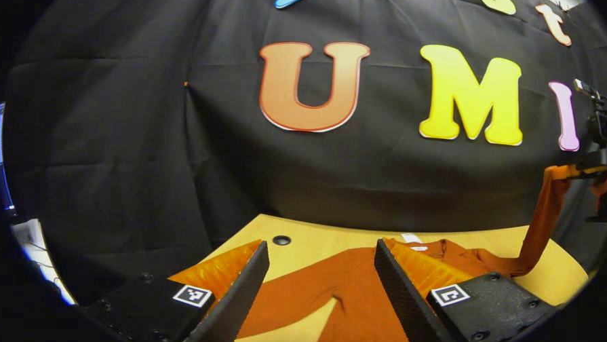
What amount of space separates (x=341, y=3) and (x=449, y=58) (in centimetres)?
40.8

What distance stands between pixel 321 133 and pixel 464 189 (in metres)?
0.474

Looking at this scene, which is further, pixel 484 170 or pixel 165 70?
pixel 165 70

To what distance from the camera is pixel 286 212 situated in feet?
2.427

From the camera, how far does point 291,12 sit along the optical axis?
551 millimetres

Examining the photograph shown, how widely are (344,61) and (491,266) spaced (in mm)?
793

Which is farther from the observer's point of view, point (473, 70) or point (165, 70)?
point (165, 70)

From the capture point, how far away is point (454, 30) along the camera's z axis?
0.417 meters

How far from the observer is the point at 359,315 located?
0.311 meters

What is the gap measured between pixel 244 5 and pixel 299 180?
2.553 feet

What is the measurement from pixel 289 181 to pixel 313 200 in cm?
10.2

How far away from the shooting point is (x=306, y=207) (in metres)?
0.699

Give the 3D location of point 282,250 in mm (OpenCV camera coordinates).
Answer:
(-61, 245, 556)

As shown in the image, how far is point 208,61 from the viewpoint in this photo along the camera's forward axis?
628 millimetres

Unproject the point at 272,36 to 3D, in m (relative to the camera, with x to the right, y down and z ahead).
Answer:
(-0.118, -0.500, 0.590)

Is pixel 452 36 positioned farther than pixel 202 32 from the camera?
No

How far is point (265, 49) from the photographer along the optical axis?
602 millimetres

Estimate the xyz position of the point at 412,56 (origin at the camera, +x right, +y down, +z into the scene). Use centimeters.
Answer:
(30.8, -37.4, 48.8)

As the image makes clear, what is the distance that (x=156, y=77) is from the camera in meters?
0.558

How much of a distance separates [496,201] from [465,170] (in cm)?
18.5

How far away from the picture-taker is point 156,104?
0.583 m
